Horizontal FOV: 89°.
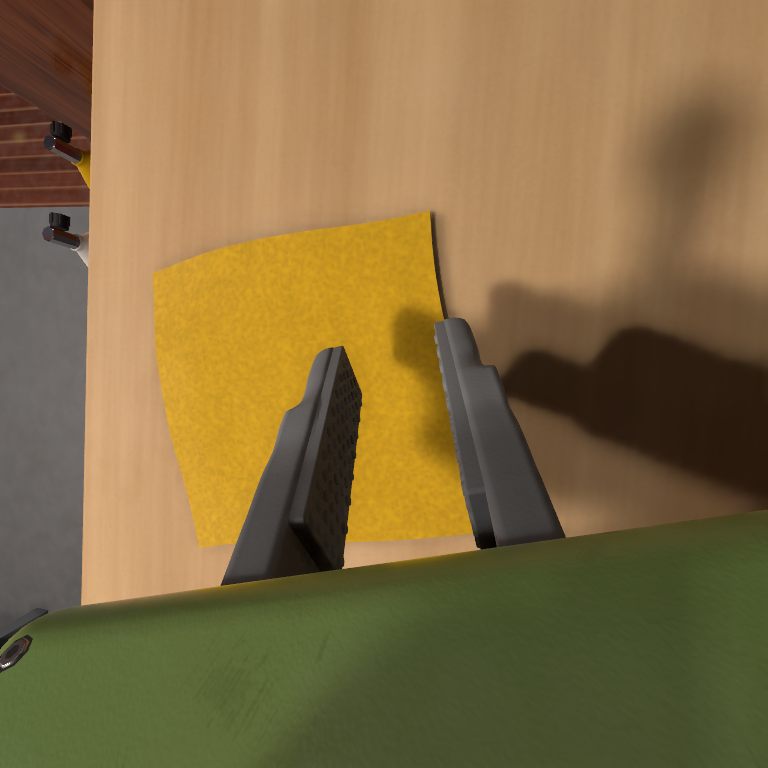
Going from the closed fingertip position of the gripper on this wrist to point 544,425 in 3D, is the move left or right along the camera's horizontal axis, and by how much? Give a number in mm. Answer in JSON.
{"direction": "right", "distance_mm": 68}

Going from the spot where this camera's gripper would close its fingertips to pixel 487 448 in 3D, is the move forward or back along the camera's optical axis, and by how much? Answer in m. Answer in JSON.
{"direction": "back", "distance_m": 0.071}

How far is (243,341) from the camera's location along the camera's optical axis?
196 millimetres

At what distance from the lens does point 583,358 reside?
0.17 m

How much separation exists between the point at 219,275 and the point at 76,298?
1451mm

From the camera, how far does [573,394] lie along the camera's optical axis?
0.558 ft

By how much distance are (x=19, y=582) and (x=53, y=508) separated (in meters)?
0.33

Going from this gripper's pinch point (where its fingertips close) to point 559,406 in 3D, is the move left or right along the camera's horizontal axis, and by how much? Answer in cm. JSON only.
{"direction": "right", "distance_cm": 7.4}

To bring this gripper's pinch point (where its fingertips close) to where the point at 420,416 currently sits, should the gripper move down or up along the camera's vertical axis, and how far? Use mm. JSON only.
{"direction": "down", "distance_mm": 31}

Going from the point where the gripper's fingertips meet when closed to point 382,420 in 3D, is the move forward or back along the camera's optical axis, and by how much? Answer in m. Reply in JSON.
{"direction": "forward", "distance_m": 0.038}

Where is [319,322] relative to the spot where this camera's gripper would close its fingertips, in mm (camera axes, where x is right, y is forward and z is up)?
(-36, 42, 14)

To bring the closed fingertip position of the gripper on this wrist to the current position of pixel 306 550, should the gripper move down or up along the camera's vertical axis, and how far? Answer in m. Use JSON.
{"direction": "down", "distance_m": 0.050}

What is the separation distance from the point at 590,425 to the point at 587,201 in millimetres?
97

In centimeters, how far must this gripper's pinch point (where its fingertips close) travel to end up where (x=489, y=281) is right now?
6.1

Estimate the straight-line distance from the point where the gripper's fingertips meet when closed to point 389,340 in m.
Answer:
0.04

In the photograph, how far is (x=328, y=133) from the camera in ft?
0.61

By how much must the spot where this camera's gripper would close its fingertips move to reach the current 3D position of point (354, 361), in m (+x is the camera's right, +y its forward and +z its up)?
(-0.019, 0.040, -0.005)

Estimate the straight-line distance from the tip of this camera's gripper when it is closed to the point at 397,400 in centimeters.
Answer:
4.3

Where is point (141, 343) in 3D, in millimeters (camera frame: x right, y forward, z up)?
(-134, 213, 22)

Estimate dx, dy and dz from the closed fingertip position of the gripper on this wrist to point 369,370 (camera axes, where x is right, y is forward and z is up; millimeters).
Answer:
(-11, 39, -9)
